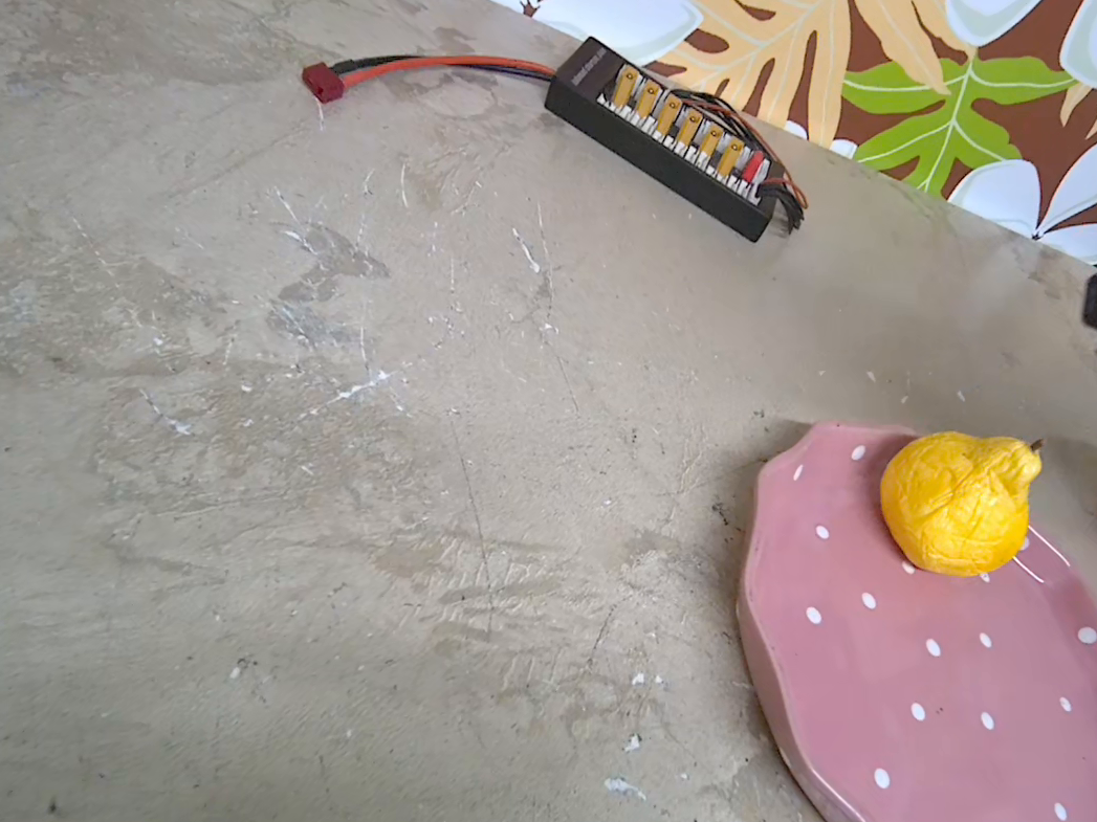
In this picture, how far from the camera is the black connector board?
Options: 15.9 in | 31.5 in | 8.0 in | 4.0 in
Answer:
15.9 in
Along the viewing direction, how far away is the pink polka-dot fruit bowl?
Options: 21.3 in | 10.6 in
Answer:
10.6 in
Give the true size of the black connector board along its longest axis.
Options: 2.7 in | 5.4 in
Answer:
5.4 in
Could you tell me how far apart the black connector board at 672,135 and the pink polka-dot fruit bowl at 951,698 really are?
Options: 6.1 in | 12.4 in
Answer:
12.4 in
